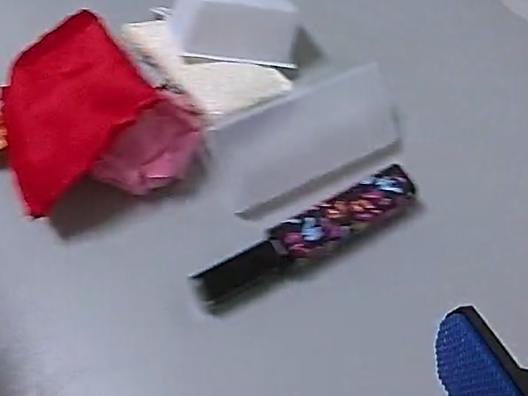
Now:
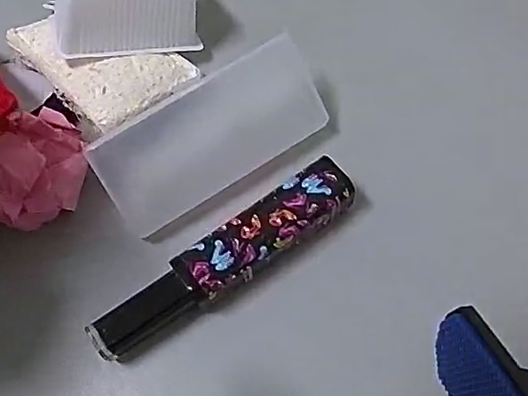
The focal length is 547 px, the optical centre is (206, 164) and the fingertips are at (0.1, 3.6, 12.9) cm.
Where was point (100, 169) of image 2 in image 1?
[215, 148]
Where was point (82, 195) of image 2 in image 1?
[188, 171]
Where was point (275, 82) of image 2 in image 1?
[359, 102]
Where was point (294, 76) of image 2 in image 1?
[374, 100]
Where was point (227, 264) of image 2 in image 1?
[317, 237]
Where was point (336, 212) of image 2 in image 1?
[401, 209]
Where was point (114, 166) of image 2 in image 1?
[218, 151]
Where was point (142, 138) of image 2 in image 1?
[244, 131]
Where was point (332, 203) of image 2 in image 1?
[400, 201]
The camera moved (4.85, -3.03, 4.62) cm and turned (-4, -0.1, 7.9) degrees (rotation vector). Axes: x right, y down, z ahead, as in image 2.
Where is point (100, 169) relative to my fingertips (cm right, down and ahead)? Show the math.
Match in image 1: (215, 148)
Lens distortion: small
Corrected for the turn = (215, 148) rotated by (4, 0.1, -7.9) degrees = (211, 109)
Disparity in x = 211 - 100 = 111 px
Pixels from centre = 211 - 206 = 5 px
Depth = (focal length * move right - pixels from centre * move ahead) / disparity = (547 * 4.85 - 5 * 4.62) / 111 = (2652.95 - 23.1) / 111 = 2629.85 / 111 = 23.7 cm
Right of the camera = (x - centre x) * depth / focal length = (100 - 206) * 23.7 / 547 = -4.6 cm
Down from the camera = (y - centre y) * depth / focal length = (169 - 164) * 23.7 / 547 = 0.2 cm
Offset = (right, down, depth) - fingertips = (-4.6, 0.2, 23.7) - (0.1, 3.6, 12.9) = (-4.7, -3.4, 10.8) cm
Between the fingers? no
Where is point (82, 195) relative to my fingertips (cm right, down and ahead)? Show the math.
Match in image 1: (188, 171)
Lens distortion: small
Corrected for the turn = (188, 171) rotated by (4, 0.1, -7.9) degrees = (187, 135)
Disparity in x = 187 - 82 = 105 px
Pixels from centre = 187 - 206 = -19 px
Depth = (focal length * move right - pixels from centre * move ahead) / disparity = (547 * 4.85 - (-19) * 4.62) / 105 = (2652.95 - (-87.78)) / 105 = 2740.73 / 105 = 26.1 cm
Right of the camera = (x - centre x) * depth / focal length = (82 - 206) * 26.1 / 547 = -5.9 cm
Down from the camera = (y - centre y) * depth / focal length = (195 - 164) * 26.1 / 547 = 1.5 cm
Offset = (right, down, depth) - fingertips = (-5.9, 1.5, 26.1) - (0.1, 3.6, 12.9) = (-6.0, -2.1, 13.2) cm
Between the fingers? no
